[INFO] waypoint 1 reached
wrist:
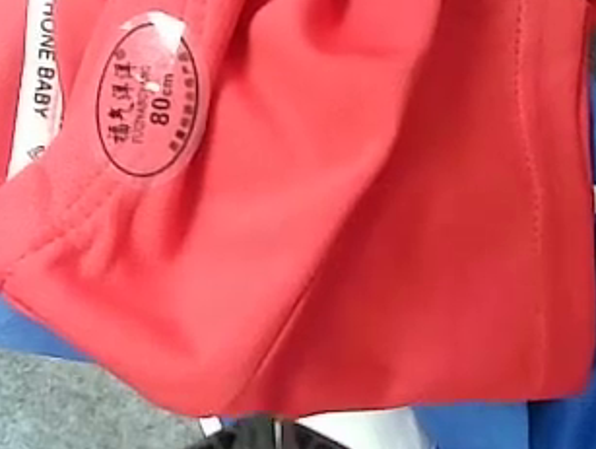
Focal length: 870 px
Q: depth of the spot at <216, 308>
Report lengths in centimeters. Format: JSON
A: {"result_cm": 17.3}
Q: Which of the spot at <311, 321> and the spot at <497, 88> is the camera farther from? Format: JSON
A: {"result": "spot at <497, 88>"}
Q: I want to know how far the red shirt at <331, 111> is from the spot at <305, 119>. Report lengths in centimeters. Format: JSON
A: {"result_cm": 0.7}
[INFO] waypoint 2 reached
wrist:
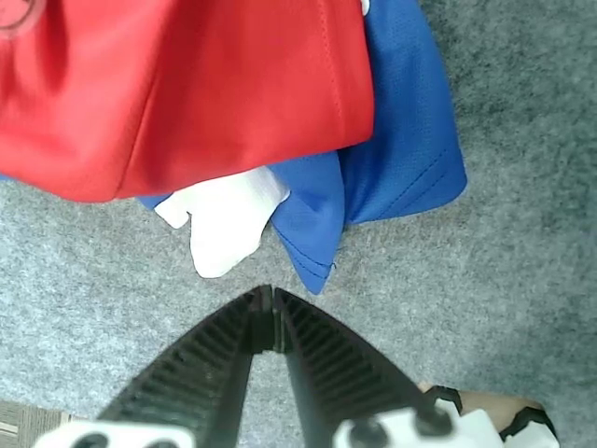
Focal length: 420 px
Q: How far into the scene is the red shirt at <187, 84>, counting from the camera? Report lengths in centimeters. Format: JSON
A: {"result_cm": 12.4}
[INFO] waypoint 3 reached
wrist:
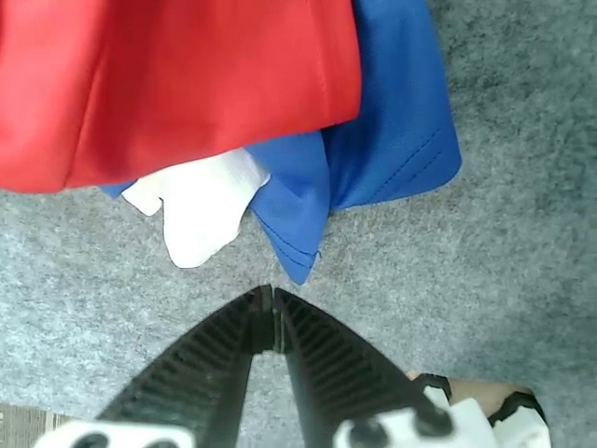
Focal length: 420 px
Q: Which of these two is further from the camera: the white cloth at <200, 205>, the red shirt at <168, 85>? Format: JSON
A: {"result": "white cloth"}
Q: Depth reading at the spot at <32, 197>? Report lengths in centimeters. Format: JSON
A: {"result_cm": 21.7}
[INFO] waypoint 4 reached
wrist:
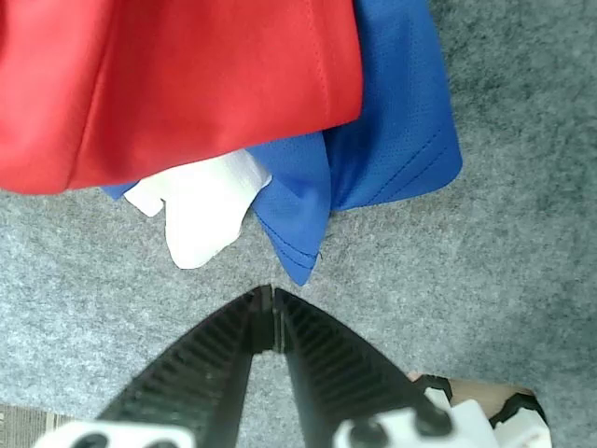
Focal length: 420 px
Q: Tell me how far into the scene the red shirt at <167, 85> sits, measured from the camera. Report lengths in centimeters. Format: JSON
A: {"result_cm": 11.3}
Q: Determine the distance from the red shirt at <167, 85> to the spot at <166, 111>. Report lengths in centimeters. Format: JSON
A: {"result_cm": 0.7}
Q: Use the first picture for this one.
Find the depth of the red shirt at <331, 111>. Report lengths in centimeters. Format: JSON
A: {"result_cm": 18.2}
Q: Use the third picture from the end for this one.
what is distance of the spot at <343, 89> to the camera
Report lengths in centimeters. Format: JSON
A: {"result_cm": 15.4}
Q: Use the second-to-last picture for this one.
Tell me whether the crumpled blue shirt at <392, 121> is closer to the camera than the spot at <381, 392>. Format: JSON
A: {"result": false}
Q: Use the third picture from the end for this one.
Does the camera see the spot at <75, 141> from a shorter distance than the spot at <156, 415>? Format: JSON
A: {"result": false}
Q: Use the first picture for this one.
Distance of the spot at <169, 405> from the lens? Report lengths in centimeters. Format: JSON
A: {"result_cm": 17.1}
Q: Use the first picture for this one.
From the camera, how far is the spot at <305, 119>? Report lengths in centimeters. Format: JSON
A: {"result_cm": 18.7}
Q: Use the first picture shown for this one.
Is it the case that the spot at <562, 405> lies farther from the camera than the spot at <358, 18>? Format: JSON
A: {"result": true}
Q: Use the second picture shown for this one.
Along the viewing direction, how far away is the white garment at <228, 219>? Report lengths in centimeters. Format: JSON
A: {"result_cm": 18.7}
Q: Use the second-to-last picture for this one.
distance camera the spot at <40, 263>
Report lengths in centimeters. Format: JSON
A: {"result_cm": 22.9}
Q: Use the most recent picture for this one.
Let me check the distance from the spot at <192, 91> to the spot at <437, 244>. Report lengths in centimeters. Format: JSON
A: {"result_cm": 14.6}
